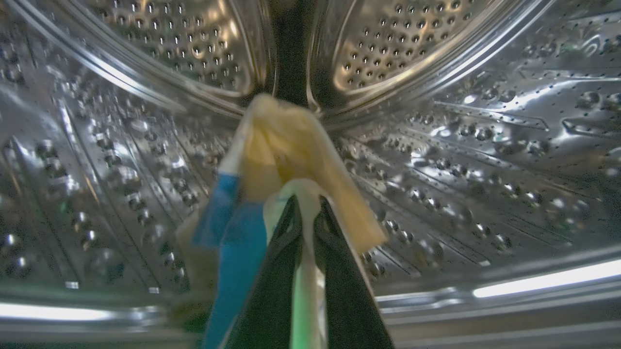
the point at (514, 24) depth:
199 mm
